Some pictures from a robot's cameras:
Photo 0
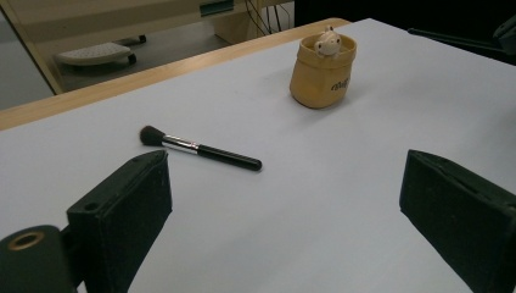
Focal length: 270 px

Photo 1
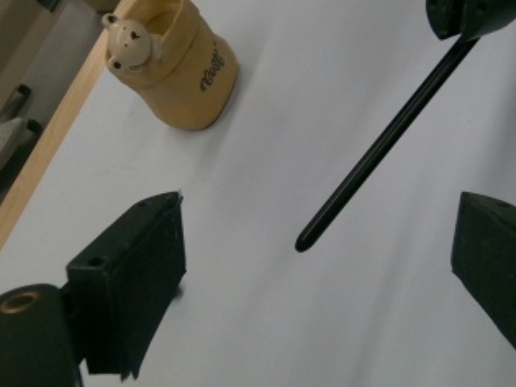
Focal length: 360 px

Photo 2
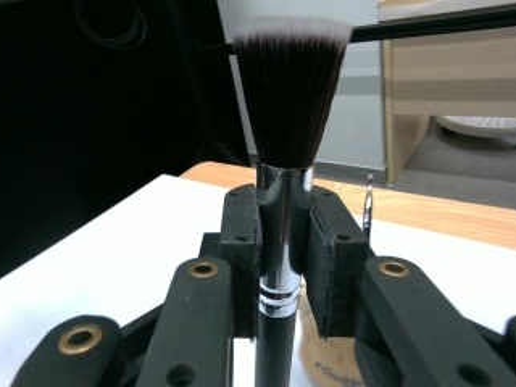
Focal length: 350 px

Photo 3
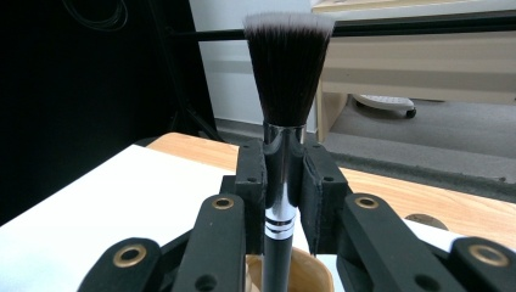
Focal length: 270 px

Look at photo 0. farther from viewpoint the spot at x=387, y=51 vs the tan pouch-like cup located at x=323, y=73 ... the spot at x=387, y=51
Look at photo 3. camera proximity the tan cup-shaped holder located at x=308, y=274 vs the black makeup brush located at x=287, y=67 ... the black makeup brush
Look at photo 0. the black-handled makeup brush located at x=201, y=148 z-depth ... 29.6 centimetres
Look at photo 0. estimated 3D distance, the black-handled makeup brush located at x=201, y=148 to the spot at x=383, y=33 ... 50.4 centimetres
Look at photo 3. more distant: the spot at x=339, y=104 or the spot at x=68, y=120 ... the spot at x=339, y=104
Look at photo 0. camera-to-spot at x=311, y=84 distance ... 34.6 centimetres
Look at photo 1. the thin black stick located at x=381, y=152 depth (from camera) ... 11.3 centimetres
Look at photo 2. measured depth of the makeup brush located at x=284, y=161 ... 8.2 centimetres
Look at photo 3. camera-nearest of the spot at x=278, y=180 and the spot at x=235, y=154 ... the spot at x=278, y=180
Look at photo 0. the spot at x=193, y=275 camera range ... 20.6 centimetres
